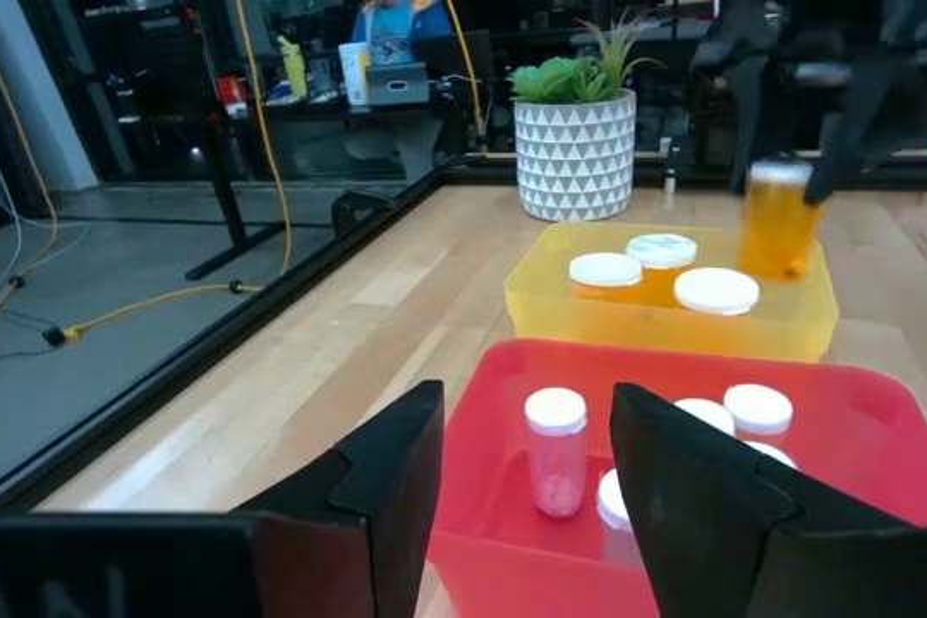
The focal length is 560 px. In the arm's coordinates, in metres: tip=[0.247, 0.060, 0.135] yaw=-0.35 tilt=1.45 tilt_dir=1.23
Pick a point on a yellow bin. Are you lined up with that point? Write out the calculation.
Yellow bin: pixel (787, 328)
Going straight down, the gripper lands: below the image
Gap right in the image ≈ 0.141 m
Gap up in the image ≈ 0.161 m
Image right, in the arm's axes = (cos(yaw), sin(yaw)) = (cos(-0.35), sin(-0.35)) = (0.939, -0.343)
Image up, in the arm's axes = (-sin(yaw), cos(yaw)) = (0.343, 0.939)
Move = gap right × image right + gap up × image up = 0.141 × (0.939, -0.343) + 0.161 × (0.343, 0.939) = (0.188, 0.103) m
Target = tip + move = (0.247, 0.060) + (0.188, 0.103) = (0.435, 0.163) m
Distance to move = √(0.188² + 0.103²) = 0.214 m
Lined up (within 0.02 m)? 0.214 ≥ 0.02, so no
